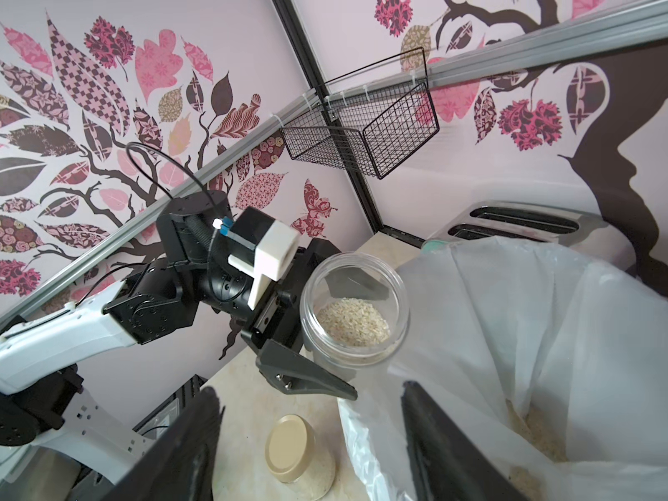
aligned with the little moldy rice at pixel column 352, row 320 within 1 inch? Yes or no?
no

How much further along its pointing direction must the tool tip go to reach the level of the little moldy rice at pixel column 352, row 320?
4.9 inches

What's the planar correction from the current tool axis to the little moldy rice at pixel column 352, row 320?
right 1.4 inches / down 3.0 inches

